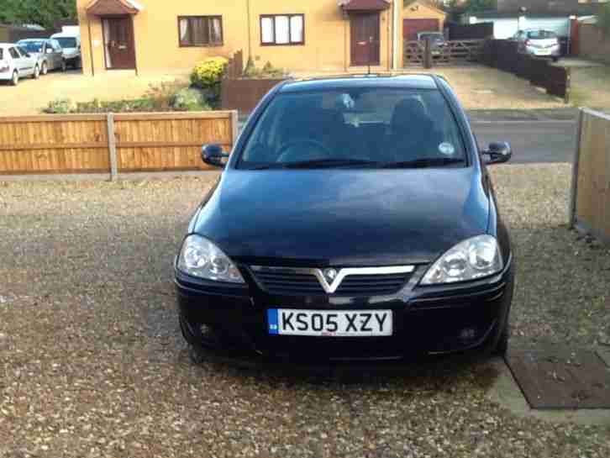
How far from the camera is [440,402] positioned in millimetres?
4047

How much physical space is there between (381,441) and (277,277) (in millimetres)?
947

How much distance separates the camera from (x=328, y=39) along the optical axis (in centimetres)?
3416

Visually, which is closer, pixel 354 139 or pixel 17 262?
pixel 354 139

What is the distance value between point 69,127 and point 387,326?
29.7 feet

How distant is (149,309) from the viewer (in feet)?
18.6

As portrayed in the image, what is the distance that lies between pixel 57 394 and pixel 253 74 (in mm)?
24925

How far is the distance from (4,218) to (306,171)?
587cm

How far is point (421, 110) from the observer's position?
535cm

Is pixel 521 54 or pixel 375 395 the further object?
pixel 521 54

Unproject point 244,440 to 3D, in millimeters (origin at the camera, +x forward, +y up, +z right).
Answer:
(3691, -1011, -287)

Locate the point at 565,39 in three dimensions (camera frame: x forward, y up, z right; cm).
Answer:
(4794, 1172, 1613)

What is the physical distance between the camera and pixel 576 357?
183 inches

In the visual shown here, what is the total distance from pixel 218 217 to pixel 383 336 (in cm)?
118

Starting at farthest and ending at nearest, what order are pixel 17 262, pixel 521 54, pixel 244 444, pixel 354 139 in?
pixel 521 54
pixel 17 262
pixel 354 139
pixel 244 444

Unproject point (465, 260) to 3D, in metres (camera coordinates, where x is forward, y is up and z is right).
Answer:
(3.94, -0.16, 0.82)

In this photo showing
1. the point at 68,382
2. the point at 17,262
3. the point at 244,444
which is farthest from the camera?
the point at 17,262

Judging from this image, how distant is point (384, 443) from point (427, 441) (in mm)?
204

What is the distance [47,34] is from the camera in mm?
54094

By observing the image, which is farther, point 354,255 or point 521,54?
point 521,54

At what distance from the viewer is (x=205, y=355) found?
4223mm

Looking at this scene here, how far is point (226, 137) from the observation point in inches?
463

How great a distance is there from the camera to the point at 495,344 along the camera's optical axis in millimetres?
4098
